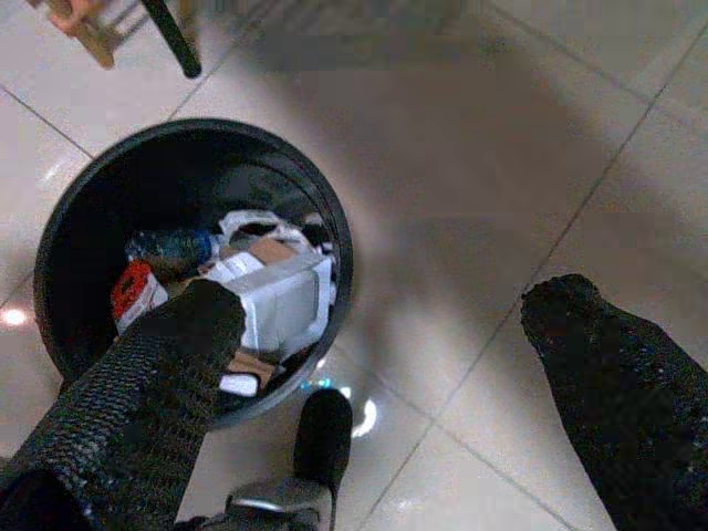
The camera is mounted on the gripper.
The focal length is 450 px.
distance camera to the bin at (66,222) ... 40 centimetres.
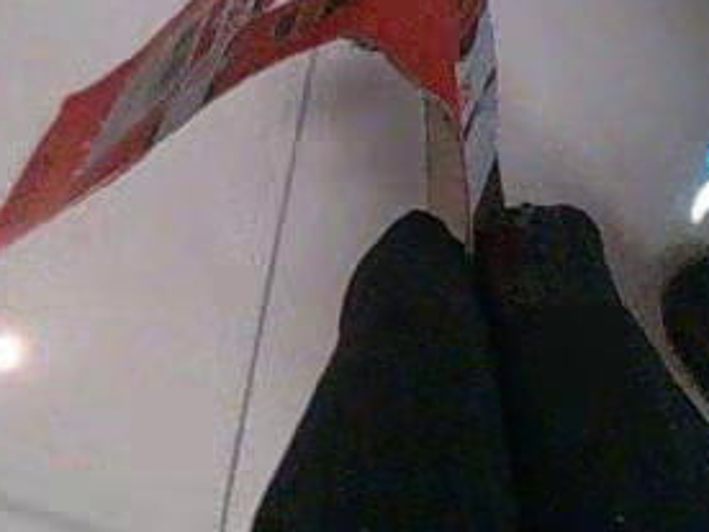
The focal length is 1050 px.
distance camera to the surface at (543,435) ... 7 centimetres.
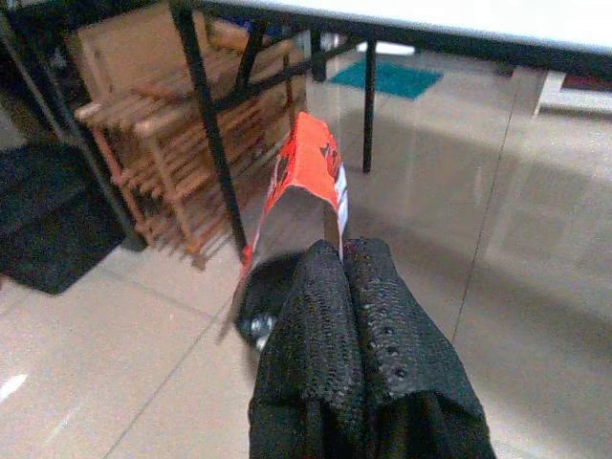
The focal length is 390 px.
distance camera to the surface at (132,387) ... 88 centimetres.
